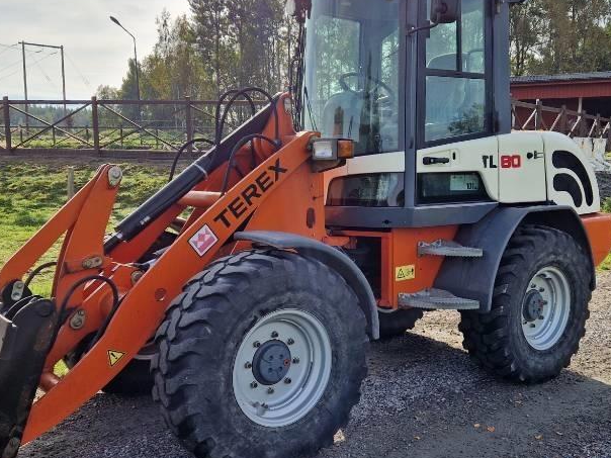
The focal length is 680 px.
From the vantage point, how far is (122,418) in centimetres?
413

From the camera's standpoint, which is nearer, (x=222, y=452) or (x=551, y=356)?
(x=222, y=452)

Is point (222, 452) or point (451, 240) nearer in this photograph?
point (222, 452)

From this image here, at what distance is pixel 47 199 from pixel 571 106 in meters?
24.9

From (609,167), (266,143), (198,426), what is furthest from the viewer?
(609,167)

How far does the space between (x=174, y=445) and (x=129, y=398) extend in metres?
0.79

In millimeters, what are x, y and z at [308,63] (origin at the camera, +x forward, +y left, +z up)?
(4849, -23, 1169)

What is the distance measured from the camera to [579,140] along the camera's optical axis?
17.5 m

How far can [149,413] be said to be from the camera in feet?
13.8

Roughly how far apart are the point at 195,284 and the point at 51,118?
1804cm

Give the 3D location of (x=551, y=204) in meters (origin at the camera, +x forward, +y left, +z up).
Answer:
(5.02, -1.86, 0.18)

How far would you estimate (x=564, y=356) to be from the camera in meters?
4.82

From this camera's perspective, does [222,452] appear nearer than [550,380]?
Yes

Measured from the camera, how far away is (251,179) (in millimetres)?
3730

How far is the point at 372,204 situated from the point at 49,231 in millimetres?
1956

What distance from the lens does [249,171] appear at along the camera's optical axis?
428cm

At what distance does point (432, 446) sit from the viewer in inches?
148

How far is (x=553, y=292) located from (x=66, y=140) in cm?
1597

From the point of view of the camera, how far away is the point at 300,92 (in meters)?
4.93

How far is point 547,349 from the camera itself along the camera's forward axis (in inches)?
188

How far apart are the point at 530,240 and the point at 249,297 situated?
2352 mm

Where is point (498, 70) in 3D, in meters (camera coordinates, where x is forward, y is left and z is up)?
(4.69, -1.34, 1.10)

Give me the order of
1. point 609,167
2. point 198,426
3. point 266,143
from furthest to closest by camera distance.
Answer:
point 609,167 > point 266,143 > point 198,426
